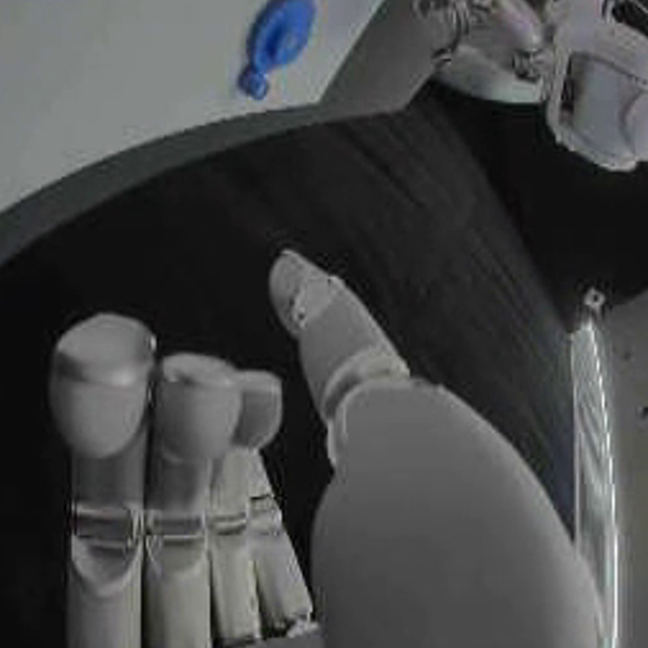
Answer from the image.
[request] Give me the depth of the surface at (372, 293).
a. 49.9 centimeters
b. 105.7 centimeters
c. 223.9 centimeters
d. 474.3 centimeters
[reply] b. 105.7 centimeters
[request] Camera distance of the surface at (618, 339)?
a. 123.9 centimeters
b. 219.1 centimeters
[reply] b. 219.1 centimeters
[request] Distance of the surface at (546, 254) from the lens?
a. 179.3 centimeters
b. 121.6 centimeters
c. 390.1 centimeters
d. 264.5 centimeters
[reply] d. 264.5 centimeters
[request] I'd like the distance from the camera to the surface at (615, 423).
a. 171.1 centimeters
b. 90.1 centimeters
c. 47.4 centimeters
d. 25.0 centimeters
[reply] a. 171.1 centimeters
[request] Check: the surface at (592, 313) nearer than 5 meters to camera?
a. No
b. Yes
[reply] b. Yes
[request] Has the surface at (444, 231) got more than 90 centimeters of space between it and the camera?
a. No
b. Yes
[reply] b. Yes
